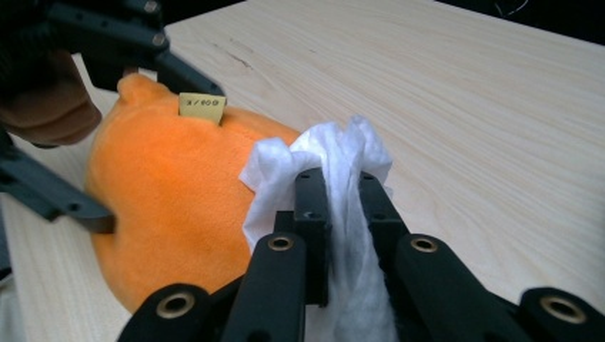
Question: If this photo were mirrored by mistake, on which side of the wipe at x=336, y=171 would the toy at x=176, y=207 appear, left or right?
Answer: Right.

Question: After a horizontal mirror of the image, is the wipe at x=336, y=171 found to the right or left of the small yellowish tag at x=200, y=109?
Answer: Left.

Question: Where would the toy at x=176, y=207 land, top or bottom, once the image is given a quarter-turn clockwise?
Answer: Top.

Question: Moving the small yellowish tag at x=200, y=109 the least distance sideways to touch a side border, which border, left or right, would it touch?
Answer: Left.

